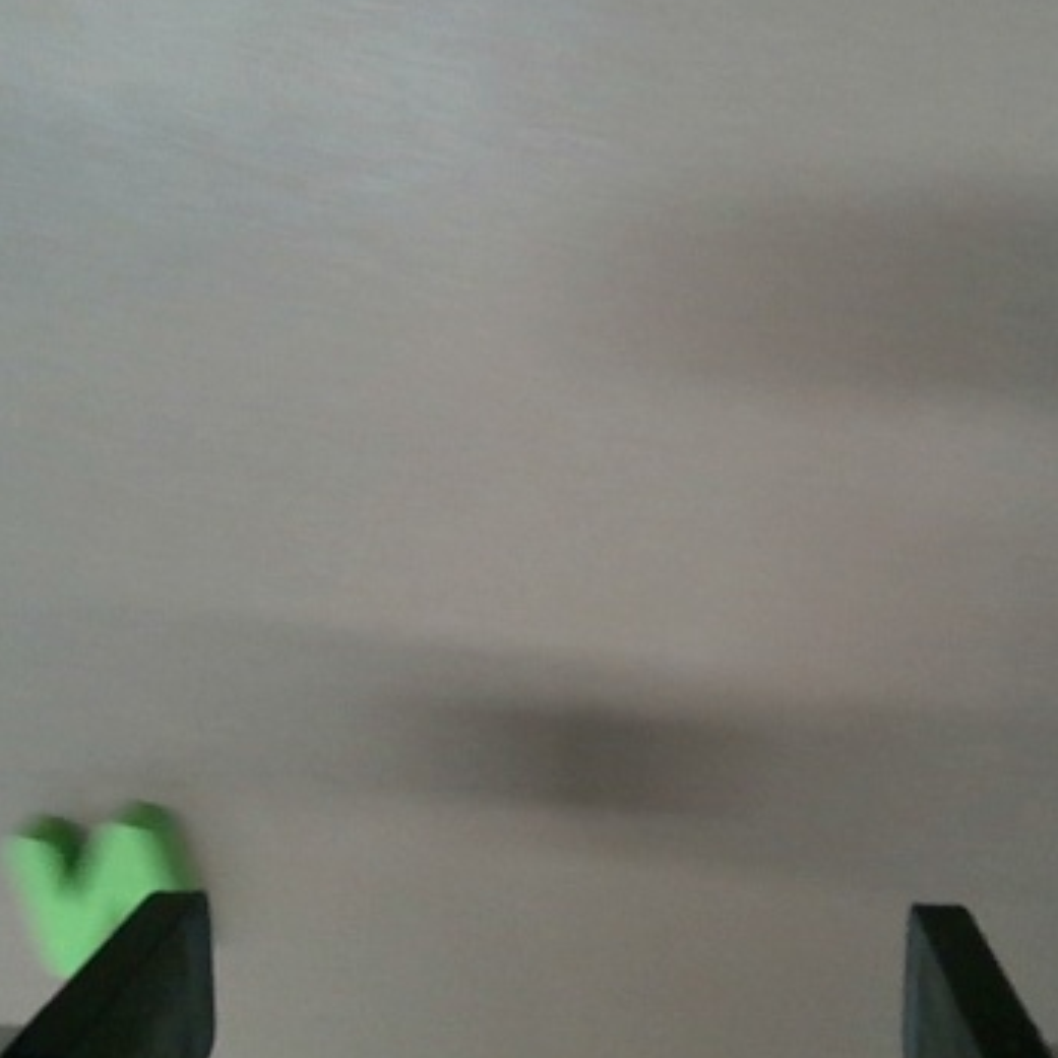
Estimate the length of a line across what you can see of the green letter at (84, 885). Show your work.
True span ≈ 3.4 cm
Edge pixels: (23, 908), (186, 847)
Span in the image = √((186 − 23)² + (908 − 847)²) = 174 px
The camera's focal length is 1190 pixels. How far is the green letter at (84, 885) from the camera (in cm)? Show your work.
Distance = focal length × true span / span in the image = 1190 × 3.4 / 174 = 23.3 cm
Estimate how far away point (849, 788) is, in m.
0.213
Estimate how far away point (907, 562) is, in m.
0.201
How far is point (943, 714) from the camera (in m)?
0.207
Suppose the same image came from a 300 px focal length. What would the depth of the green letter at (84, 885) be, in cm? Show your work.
Distance = focal length × true span / span in the image = 300 × 3.4 / 174 = 5.9 cm
